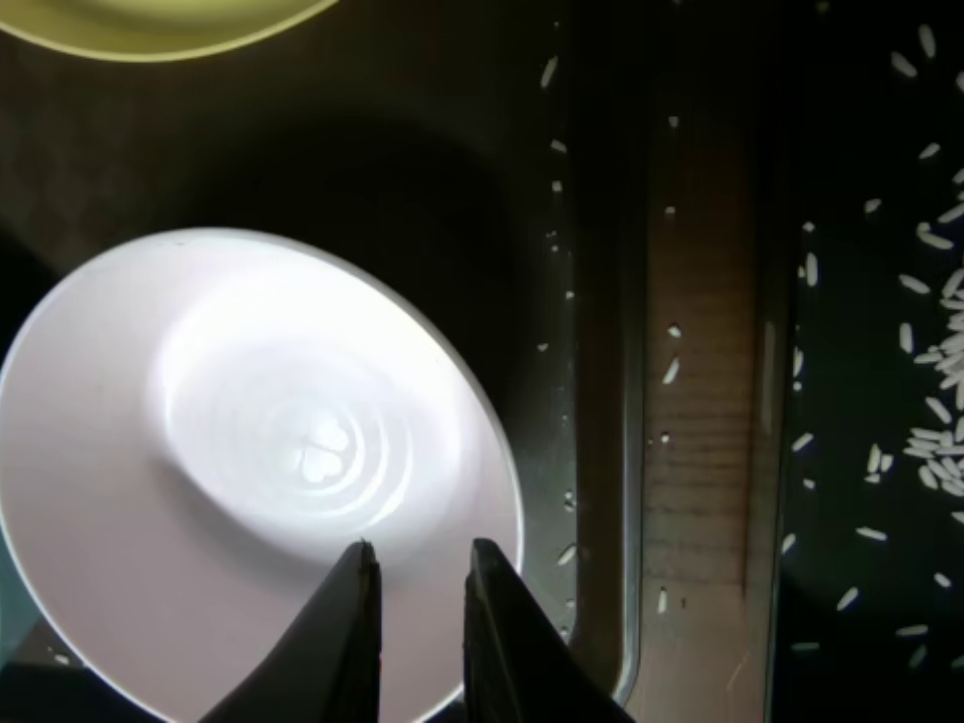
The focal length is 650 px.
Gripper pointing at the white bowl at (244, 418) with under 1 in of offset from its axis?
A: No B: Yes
A: No
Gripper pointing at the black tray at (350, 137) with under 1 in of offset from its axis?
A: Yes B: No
B: No
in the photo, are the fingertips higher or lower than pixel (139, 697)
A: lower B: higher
B: higher
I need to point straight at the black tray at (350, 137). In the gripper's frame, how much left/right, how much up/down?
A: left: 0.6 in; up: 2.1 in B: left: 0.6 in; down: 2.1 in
A: left: 0.6 in; up: 2.1 in
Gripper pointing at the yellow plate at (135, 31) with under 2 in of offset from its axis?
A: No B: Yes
A: No
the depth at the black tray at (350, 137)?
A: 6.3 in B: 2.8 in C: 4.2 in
A: 6.3 in
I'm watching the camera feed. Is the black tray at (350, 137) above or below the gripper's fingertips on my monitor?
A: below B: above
B: above
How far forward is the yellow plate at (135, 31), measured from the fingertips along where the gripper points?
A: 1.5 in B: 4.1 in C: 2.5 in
B: 4.1 in
